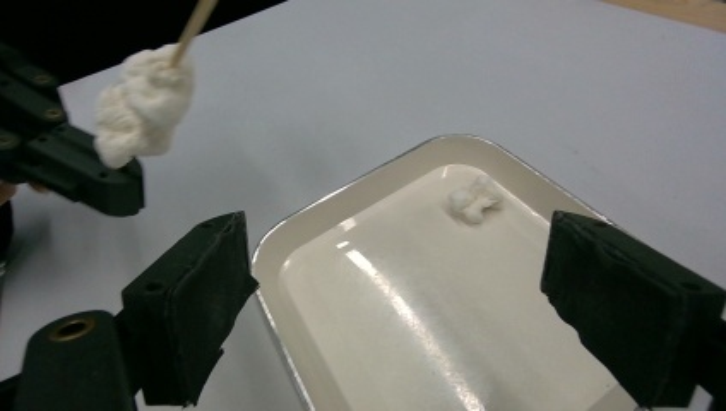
The white tray at x=360, y=201 sits 211 mm from the camera.
The range from the camera to the spot at pixel x=500, y=333 is 157 mm.
In camera coordinates, the spot at pixel x=555, y=117 has a depth of 242 mm.
